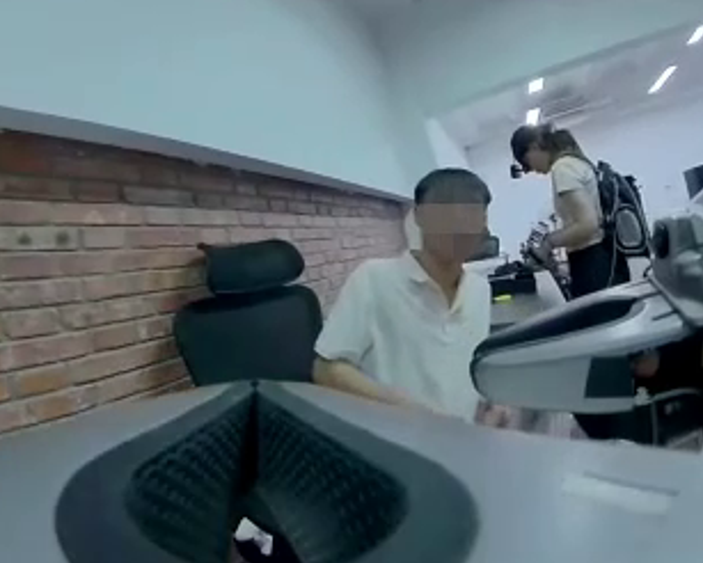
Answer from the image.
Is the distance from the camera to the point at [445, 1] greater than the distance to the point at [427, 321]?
Yes
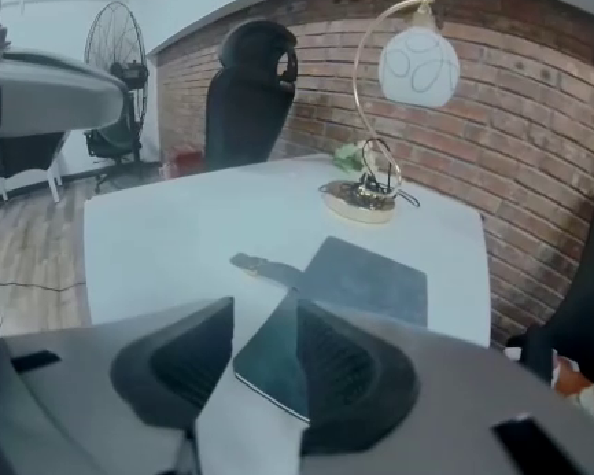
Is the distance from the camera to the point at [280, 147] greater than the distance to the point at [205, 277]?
Yes
